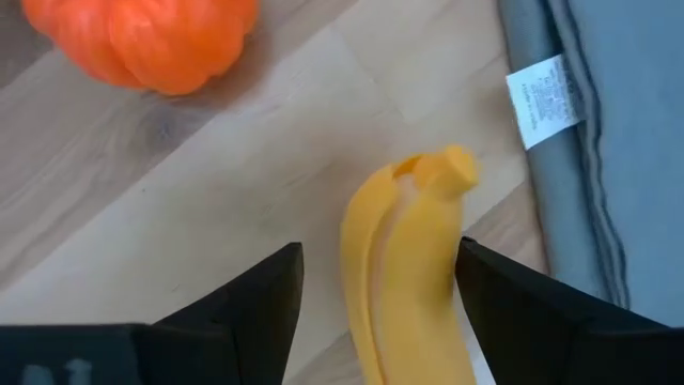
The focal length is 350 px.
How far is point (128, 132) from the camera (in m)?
0.11
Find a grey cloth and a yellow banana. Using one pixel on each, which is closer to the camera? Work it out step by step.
Grey cloth: pixel (606, 166), depth ≈ 12.2 cm
Yellow banana: pixel (400, 225), depth ≈ 9.0 cm
Compare the depths: 9.0 < 12.2
Closer: yellow banana
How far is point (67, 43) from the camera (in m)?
0.07
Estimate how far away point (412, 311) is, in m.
0.09
